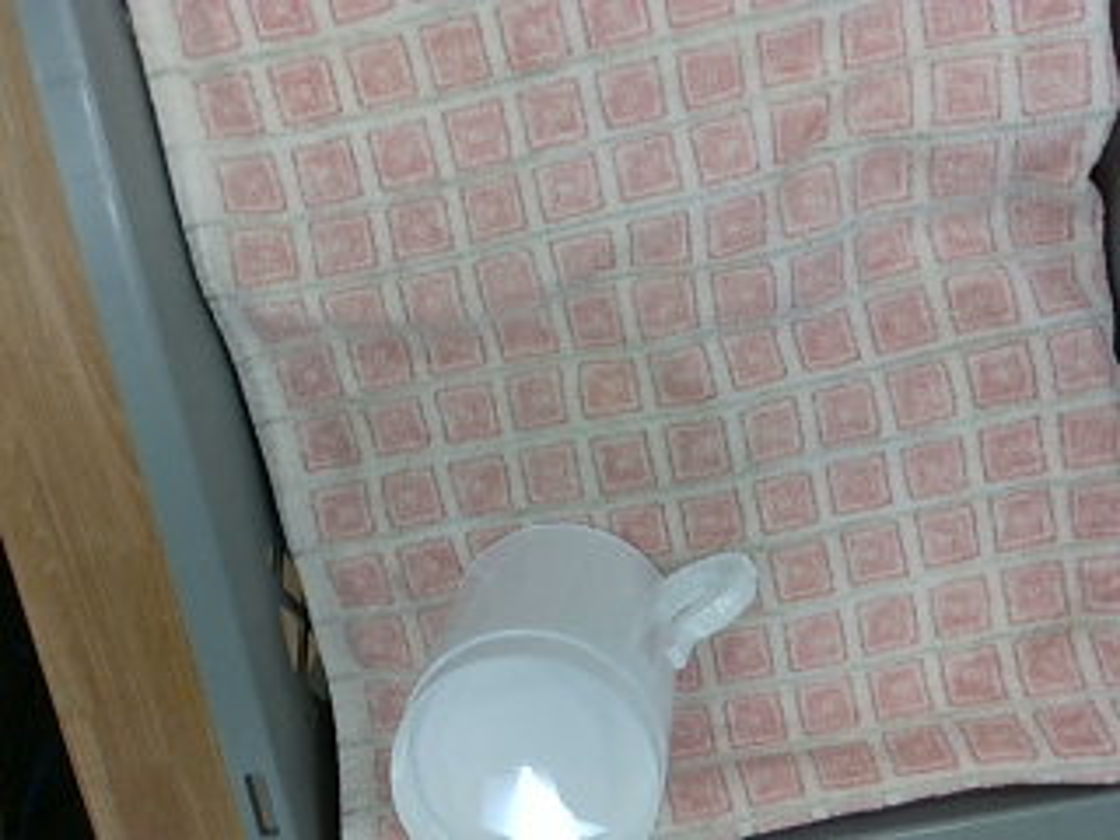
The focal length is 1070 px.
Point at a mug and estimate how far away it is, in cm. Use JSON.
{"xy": [533, 733], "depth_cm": 25.7}
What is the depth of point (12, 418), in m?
0.410
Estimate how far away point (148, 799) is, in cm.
44.6
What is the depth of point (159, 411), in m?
0.290
